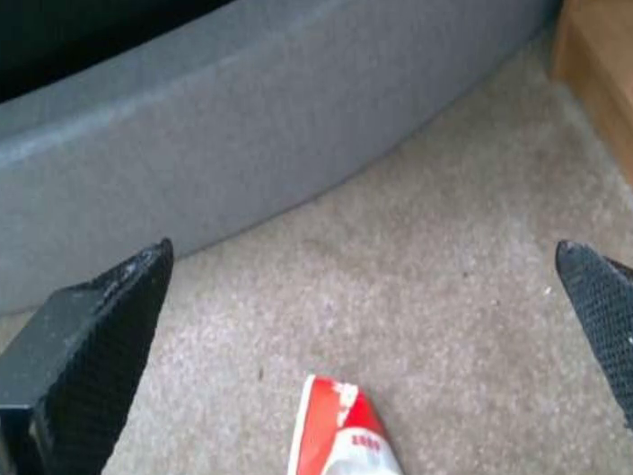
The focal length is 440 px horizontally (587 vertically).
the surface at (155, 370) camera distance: 45.5 centimeters
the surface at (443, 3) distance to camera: 34.7 centimeters
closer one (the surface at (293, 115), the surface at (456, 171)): The surface at (293, 115)
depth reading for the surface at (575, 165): 42.4 centimeters
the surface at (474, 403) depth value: 37.7 centimeters
